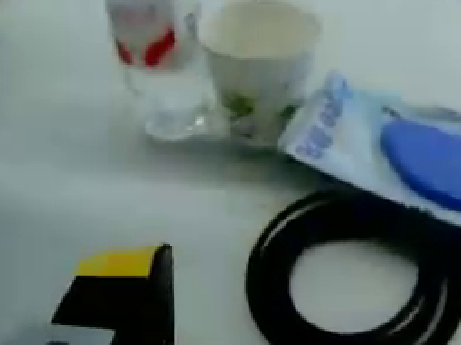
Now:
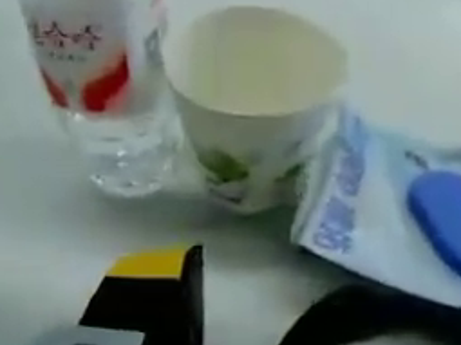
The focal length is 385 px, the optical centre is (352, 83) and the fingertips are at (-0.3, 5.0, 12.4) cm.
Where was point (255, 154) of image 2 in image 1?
[257, 92]
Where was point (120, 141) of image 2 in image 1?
[166, 91]
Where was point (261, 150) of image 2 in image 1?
[261, 89]
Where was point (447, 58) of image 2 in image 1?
[437, 44]
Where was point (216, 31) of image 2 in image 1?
[235, 14]
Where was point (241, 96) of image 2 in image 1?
[246, 48]
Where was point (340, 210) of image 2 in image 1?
[320, 135]
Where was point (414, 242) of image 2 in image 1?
[382, 168]
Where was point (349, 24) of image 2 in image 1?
[354, 20]
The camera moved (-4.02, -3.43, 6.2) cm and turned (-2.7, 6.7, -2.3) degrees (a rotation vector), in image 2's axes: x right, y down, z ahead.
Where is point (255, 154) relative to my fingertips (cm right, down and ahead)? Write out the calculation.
In image 1: (257, 92)
Lens distortion: small
Corrected for the turn = (257, 92) rotated by (2.7, -6.7, 2.3) degrees = (208, 69)
Disparity in y = 69 - 154 = -85 px
Pixels from centre = 69 - 83 = -14 px
Depth = (focal length * move down - pixels from centre * move ahead) / disparity = (385 * (-3.43) - (-14) * 6.2) / (-85) = (-1320.55 - (-86.8)) / (-85) = -1233.75 / (-85) = 14.5 cm
Right of the camera: about -3.8 cm
Down from the camera: about 2.8 cm
Offset = (right, down, depth) - fingertips = (-3.8, 2.8, 14.5) - (-0.3, 5.0, 12.4) = (-3.5, -2.2, 2.1) cm
Between the fingers? no
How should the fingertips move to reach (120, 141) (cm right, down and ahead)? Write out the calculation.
In image 1: (166, 91)
Lens distortion: too large to triangulate
Estimated depth: about 13.5 cm
Right of the camera: about -9.5 cm
Down from the camera: about 2.4 cm
Offset = (right, down, depth) - fingertips = (-9.5, 2.4, 13.5) - (-0.3, 5.0, 12.4) = (-9.2, -2.6, 1.1) cm
Between the fingers? no
